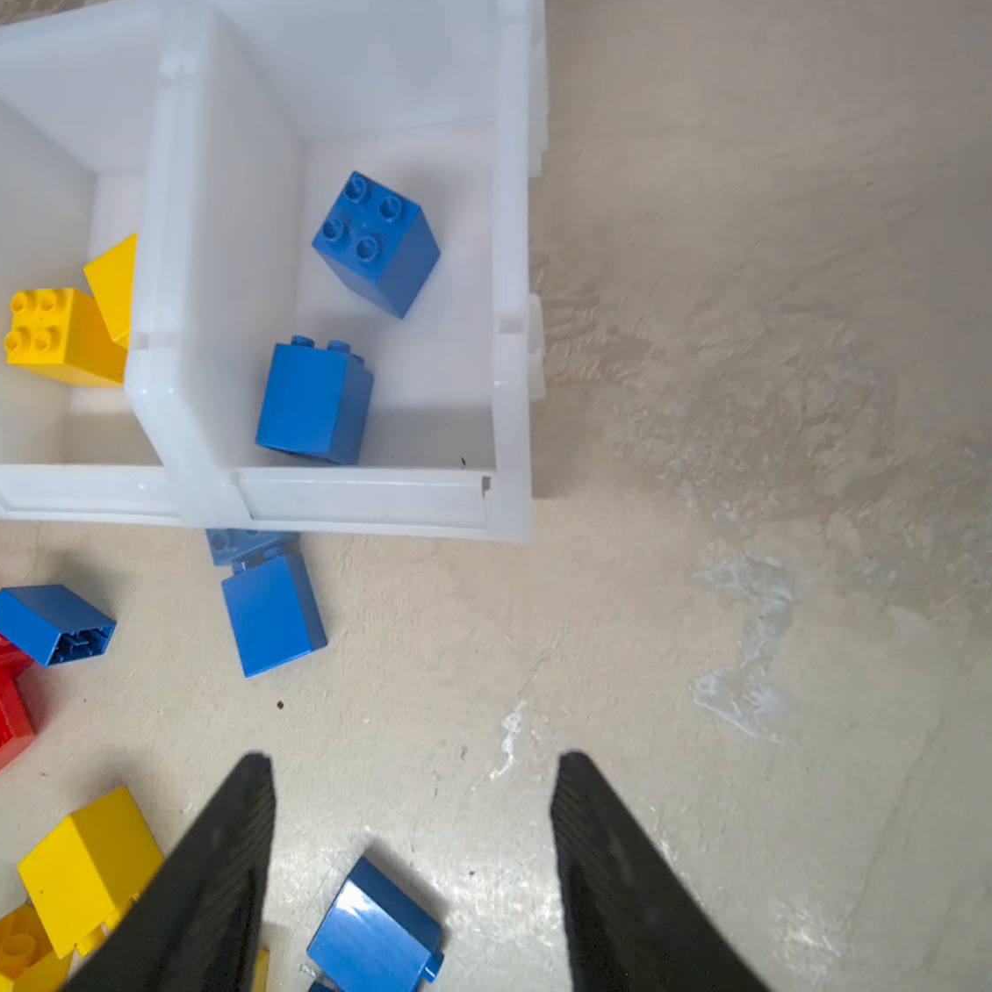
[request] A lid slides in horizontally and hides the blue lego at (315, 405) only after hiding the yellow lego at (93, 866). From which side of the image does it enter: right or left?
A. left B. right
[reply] A.
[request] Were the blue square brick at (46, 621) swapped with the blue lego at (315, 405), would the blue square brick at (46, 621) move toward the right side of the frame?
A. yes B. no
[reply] A.
